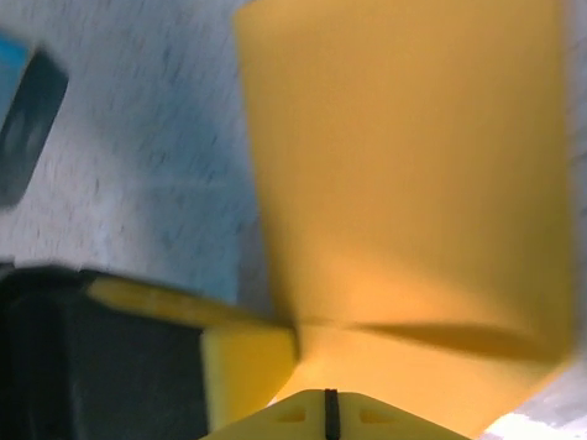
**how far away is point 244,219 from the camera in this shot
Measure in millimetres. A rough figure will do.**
169 millimeters

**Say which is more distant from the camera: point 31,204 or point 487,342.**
point 31,204

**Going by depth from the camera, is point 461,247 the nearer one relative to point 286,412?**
no

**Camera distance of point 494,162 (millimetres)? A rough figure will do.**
105 millimeters

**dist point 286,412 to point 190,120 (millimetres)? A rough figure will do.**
129 millimeters

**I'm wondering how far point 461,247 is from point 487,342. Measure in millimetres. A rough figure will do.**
23 millimeters

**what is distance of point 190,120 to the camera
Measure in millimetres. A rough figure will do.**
183 millimeters

